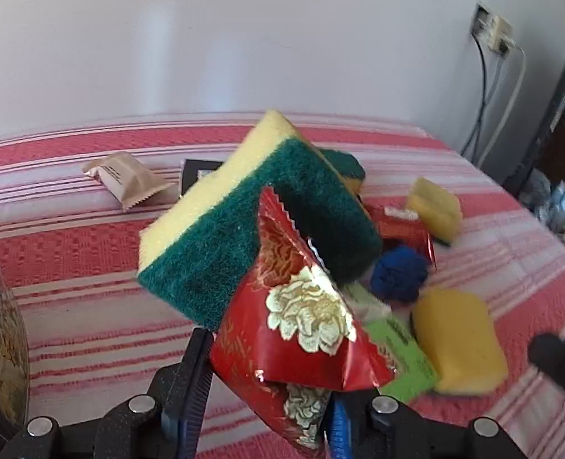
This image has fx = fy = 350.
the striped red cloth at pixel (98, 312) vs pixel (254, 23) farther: pixel (254, 23)
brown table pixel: No brown table in view
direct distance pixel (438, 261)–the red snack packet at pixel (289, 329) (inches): 11.8
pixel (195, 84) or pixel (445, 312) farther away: pixel (195, 84)
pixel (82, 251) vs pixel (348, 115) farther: pixel (348, 115)
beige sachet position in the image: (126, 182)
